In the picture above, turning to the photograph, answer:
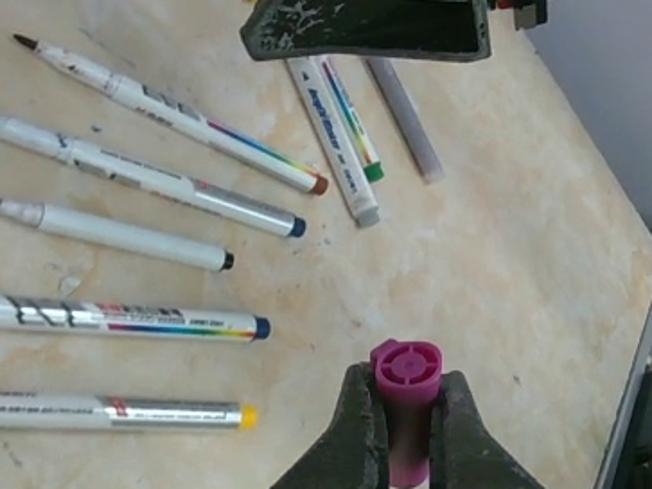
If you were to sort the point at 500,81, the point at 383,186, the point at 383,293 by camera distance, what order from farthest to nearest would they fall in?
the point at 500,81
the point at 383,186
the point at 383,293

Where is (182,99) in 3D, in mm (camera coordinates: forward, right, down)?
(309, -59, -60)

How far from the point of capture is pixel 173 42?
0.318 m

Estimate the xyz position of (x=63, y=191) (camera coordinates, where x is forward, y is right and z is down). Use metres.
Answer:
(0.256, -0.090, -0.018)

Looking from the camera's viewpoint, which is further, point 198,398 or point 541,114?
point 541,114

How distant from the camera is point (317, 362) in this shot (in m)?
0.297

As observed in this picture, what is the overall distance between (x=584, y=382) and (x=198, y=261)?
0.913 feet

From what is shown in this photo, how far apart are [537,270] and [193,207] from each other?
24.6 cm

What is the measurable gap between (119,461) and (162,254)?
0.075 m

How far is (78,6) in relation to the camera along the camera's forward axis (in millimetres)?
293

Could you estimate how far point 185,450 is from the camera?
9.63 inches

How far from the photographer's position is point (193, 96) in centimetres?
31.4

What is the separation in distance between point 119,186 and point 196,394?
0.269ft

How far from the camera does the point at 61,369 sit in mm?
230

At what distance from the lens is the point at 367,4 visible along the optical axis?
0.726ft

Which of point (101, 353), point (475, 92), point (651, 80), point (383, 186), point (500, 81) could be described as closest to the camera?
point (101, 353)

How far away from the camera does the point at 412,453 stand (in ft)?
0.344

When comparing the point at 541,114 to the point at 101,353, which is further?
the point at 541,114

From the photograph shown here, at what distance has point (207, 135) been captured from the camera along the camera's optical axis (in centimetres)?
30.0

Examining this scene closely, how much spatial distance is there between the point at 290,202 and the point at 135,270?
8.7cm

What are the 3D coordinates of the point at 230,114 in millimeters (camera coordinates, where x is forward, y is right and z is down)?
(324, -41, -57)

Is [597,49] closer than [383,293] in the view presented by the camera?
No

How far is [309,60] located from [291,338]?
0.143m
